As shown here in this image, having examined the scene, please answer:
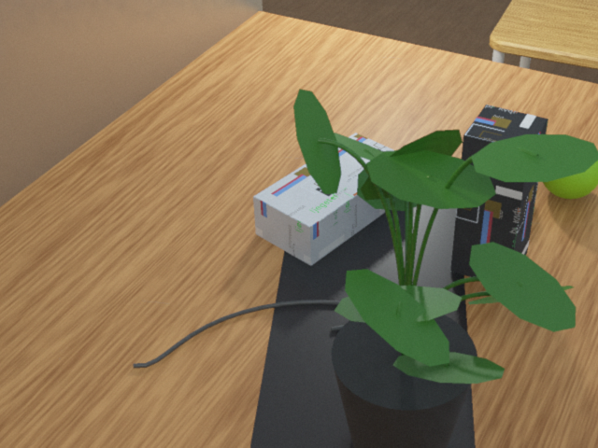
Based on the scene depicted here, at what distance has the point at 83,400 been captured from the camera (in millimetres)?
984

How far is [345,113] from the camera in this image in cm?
143.7

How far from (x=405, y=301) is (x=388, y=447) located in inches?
7.92

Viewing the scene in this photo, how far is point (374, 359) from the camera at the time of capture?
85.0 cm

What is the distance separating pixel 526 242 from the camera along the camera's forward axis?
3.699 feet

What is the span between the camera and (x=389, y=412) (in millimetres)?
808

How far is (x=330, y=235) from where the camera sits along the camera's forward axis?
1152mm

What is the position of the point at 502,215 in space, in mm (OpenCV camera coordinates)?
(231, -10, 1046)

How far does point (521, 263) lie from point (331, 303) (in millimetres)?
369

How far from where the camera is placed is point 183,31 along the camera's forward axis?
153.7 centimetres

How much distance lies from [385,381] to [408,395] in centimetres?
2.6

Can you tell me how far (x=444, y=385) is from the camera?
82.2 cm

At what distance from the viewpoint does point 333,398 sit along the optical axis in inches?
38.41

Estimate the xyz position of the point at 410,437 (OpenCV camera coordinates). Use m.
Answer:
(0.101, 0.193, 0.835)

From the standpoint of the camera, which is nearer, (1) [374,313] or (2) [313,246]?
(1) [374,313]

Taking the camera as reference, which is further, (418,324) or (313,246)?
(313,246)

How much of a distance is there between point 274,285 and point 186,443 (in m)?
0.253

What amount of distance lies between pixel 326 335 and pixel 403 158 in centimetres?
36.9

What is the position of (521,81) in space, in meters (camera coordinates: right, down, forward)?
(0.364, -0.233, 1.502)

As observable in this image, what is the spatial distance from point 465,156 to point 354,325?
0.258m
